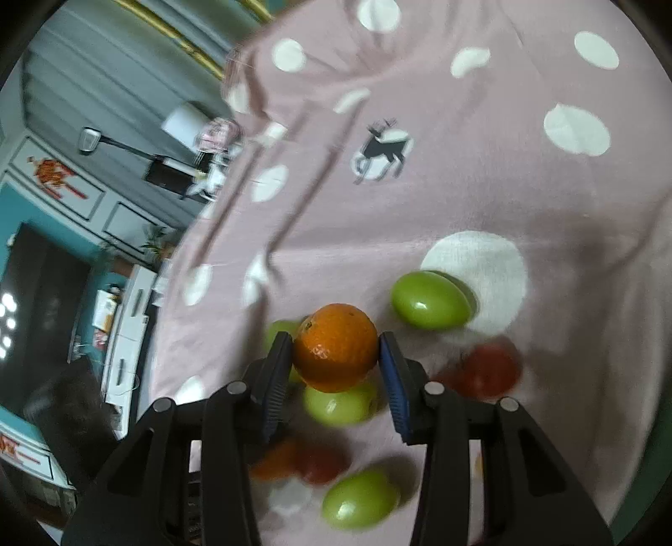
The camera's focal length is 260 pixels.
Input: The green fruit at pixel [430, 302] width in centimetres?
Output: 3.1 cm
Input: What's the depth to the green fruit at pixel [430, 302] in centimetres?
Output: 12.9 cm
Input: Between the red tomato at pixel [320, 465] and the green fruit at pixel [430, 302], how far is it in centimetres?
Output: 12.1 cm
